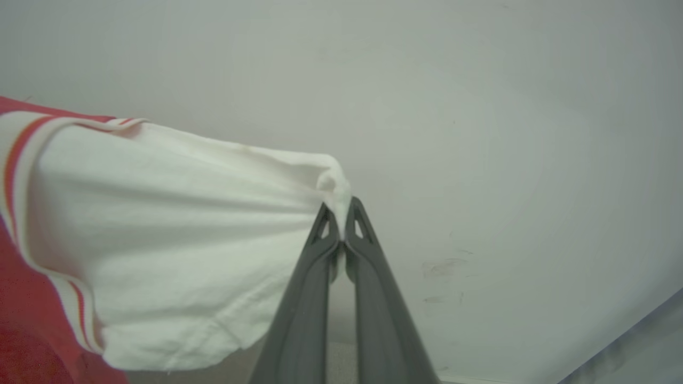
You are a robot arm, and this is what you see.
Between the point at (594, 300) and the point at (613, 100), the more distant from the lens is the point at (594, 300).
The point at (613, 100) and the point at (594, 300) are 489 mm apart.
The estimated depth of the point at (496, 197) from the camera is 443 mm.
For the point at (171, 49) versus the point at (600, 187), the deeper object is the point at (600, 187).
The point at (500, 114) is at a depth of 378 mm.
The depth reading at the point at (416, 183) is 432 mm.
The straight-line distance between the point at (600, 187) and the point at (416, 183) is 326 mm.
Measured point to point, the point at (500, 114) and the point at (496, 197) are 144 mm apart.
